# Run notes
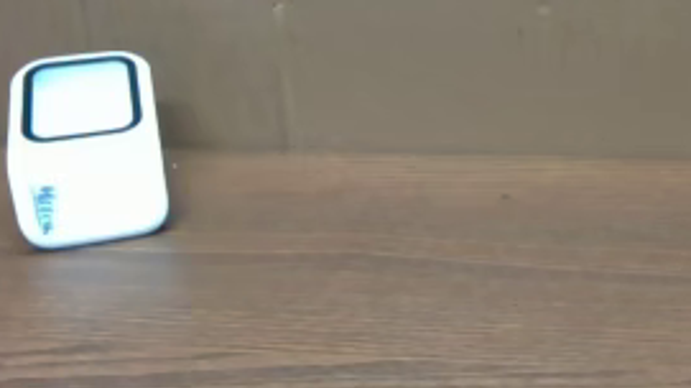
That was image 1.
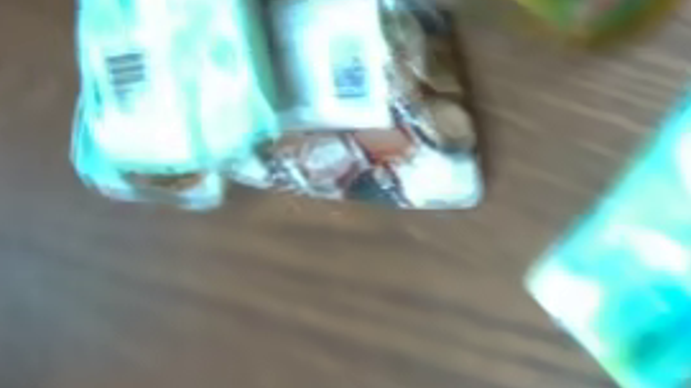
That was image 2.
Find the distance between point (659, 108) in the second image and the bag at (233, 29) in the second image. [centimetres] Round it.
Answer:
About 13 cm.
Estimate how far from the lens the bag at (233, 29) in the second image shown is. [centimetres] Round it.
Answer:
About 25 cm.
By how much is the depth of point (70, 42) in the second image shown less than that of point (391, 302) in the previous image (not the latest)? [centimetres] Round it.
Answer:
7 cm.
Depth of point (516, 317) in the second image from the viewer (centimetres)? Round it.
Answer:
About 26 cm.
